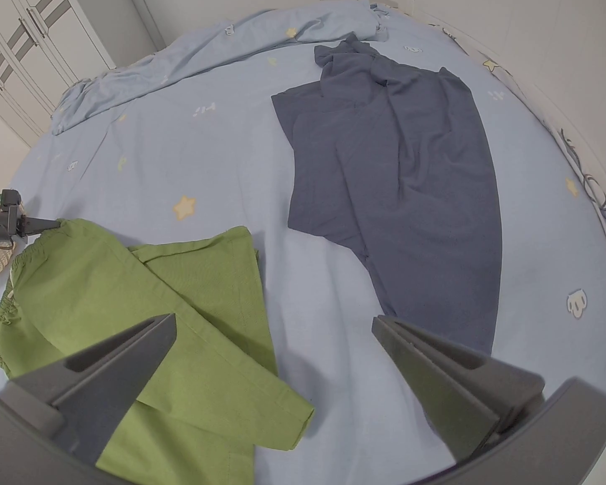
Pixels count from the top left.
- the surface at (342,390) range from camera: 6 inches.
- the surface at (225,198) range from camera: 10 inches.
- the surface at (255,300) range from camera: 7 inches.
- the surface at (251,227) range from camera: 9 inches.
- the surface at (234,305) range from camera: 7 inches.
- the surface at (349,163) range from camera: 10 inches.
